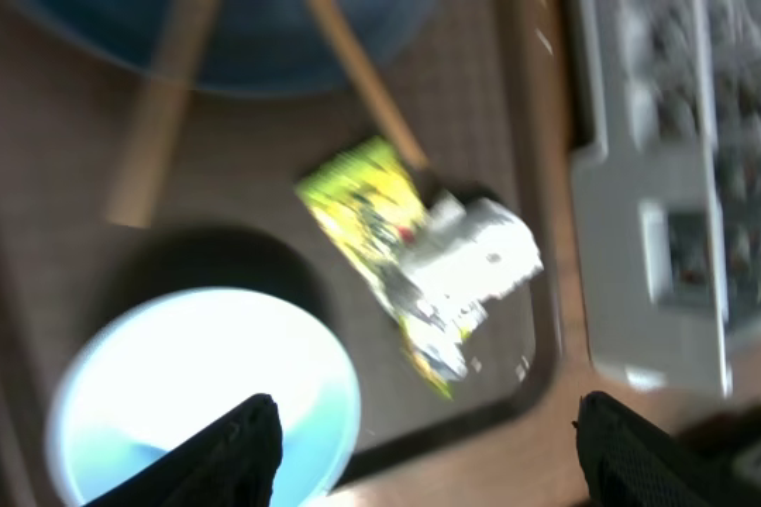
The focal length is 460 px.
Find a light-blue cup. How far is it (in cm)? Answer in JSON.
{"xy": [213, 345], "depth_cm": 23.1}
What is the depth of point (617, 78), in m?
0.269
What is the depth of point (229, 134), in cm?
23.3
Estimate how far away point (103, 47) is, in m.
0.175
